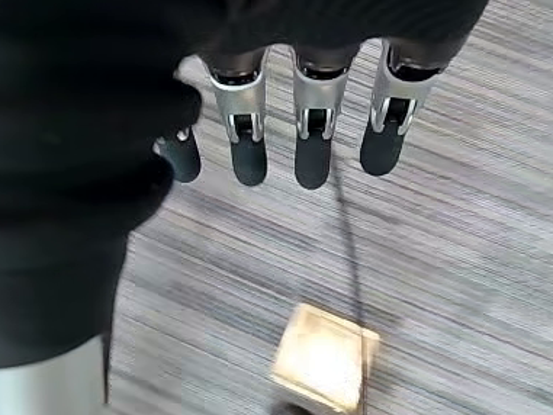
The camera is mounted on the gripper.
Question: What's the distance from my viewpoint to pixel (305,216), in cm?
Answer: 63.0 cm

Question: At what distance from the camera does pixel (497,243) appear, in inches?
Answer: 24.2 in

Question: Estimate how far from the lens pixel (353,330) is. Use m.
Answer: 0.591 m

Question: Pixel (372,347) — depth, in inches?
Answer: 23.0 in

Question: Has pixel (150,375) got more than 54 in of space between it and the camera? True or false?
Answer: false

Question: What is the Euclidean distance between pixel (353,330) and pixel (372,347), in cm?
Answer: 3.4 cm

